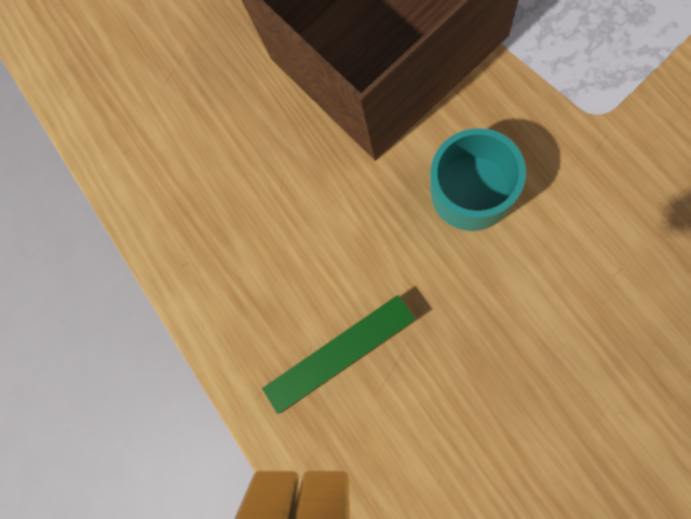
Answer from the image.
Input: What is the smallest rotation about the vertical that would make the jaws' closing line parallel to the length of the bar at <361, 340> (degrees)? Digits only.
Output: 34
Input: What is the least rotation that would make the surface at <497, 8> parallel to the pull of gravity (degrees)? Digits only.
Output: 0
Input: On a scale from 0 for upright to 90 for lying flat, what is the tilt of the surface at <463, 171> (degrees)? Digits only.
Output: 90
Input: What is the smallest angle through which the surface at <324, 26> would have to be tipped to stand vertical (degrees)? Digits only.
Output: 90
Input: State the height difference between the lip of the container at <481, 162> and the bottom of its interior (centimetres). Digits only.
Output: 4
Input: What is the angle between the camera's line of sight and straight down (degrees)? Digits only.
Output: 13
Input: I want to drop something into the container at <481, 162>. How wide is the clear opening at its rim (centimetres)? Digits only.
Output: 5
